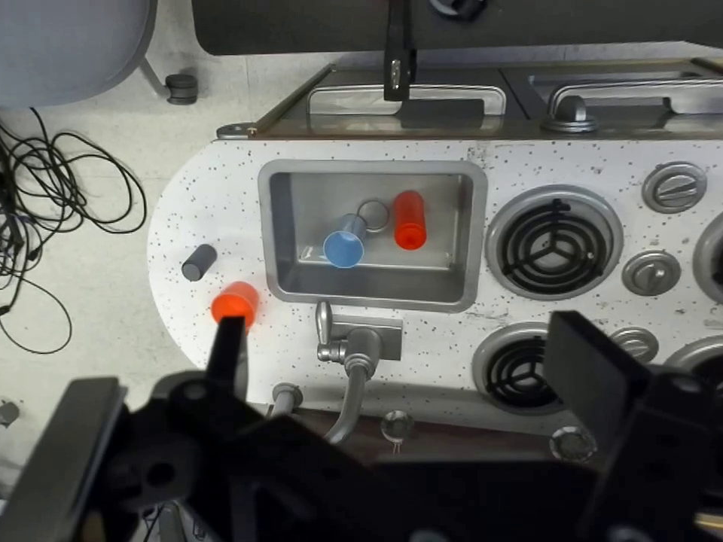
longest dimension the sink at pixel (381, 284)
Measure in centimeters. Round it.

26

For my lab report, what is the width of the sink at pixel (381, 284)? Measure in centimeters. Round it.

17

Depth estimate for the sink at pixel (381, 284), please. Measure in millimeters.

666

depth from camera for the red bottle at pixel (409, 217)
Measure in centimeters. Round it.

59

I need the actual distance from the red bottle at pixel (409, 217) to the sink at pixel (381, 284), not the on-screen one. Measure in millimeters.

107

